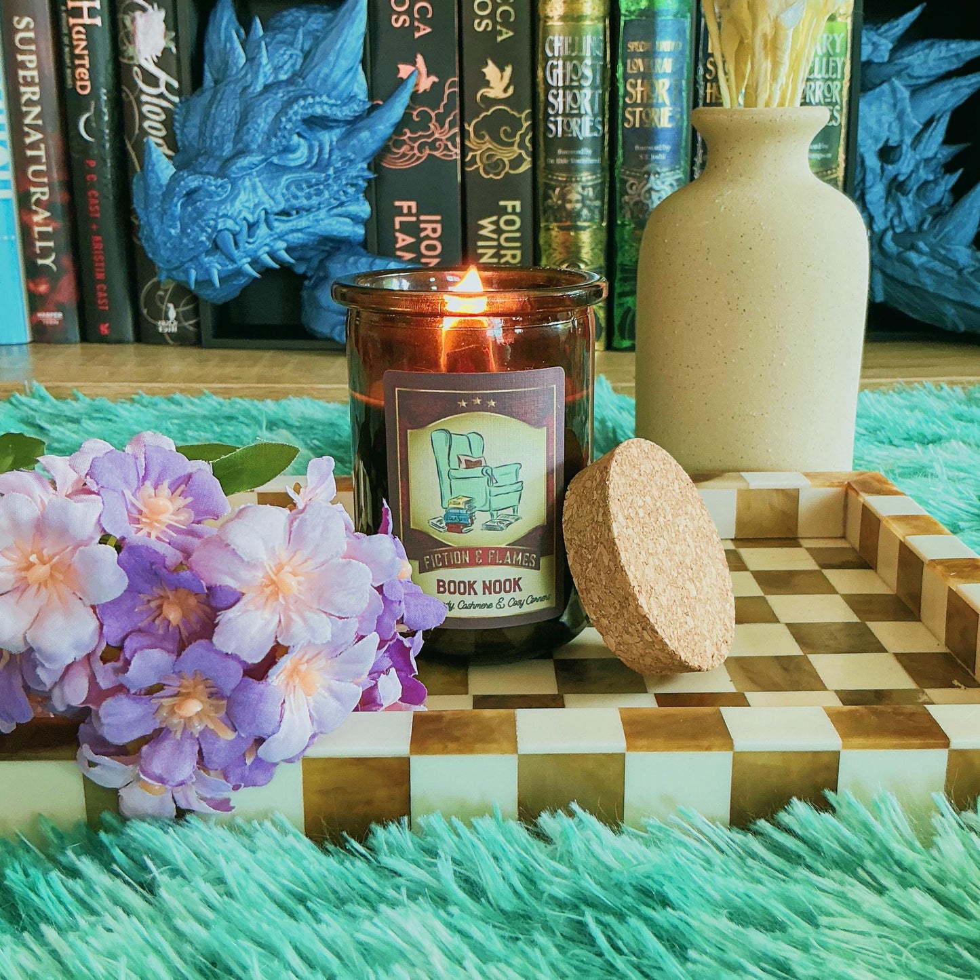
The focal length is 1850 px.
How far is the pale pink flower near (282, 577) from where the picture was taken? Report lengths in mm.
Around 462 millimetres
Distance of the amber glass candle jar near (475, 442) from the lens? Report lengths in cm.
Around 54.6 centimetres
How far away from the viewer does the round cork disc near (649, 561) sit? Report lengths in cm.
Around 54.0 centimetres
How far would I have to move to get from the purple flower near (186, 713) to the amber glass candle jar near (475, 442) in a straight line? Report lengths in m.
Around 0.130 metres
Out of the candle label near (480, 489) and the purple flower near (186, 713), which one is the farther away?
The candle label
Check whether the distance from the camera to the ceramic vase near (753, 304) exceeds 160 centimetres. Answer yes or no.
No
